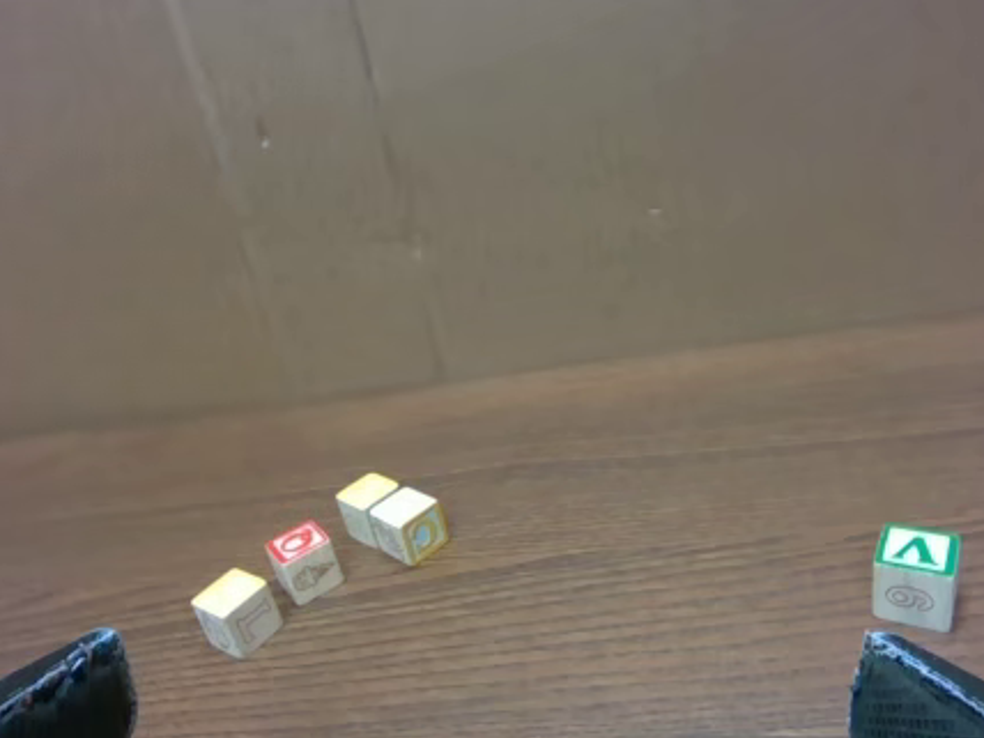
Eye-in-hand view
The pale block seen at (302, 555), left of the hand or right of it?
The pale block seen at (302, 555)? left.
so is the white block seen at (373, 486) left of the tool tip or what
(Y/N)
Y
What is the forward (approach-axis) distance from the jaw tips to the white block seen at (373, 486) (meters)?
Approx. 0.32 meters.
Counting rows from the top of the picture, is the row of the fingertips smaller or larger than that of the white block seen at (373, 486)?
The row number is larger for the fingertips.
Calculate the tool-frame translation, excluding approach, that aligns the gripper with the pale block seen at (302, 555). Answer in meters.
The alignment correction needed for the pale block seen at (302, 555) in the gripper's own frame is 0.10 meters to the left and 0.18 meters down.
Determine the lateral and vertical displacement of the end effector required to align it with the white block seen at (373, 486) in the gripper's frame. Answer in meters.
Move the gripper 0.07 meters to the left and 0.17 meters down.
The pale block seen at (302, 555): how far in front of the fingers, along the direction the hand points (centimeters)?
26 centimeters more.
